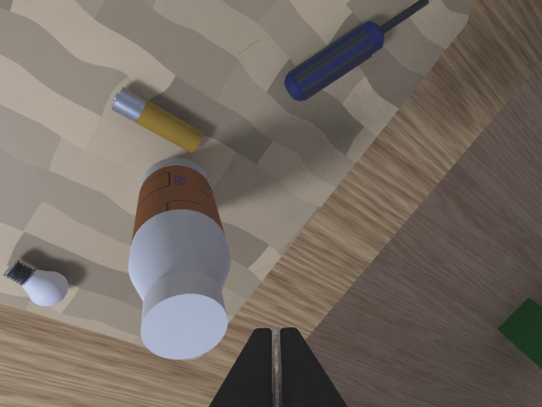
Q: vertical gripper-frame offset to the screwdriver?
Options: 103 millimeters up | 103 millimeters down
A: 103 millimeters up
Q: How far do the fingertips need to slide left or right to match up with the bulb?
Options: 144 millimeters to the left | 144 millimeters to the right
A: 144 millimeters to the left
Q: Horizontal and vertical move so the jaws point at the bottle?
Options: 37 millimeters to the right; 19 millimeters up | 37 millimeters to the left; 19 millimeters up
A: 37 millimeters to the left; 19 millimeters up
Q: the battery less than 93 millimeters from the end effector fingertips
Options: Yes | No
A: No
Q: In this wrist-cam shot, is the screwdriver on the left or the right side of the fingers?
Options: right | left
A: right
Q: For alignment with the surface at [67, 362], would you move the gripper left or right?
Options: left | right
A: left
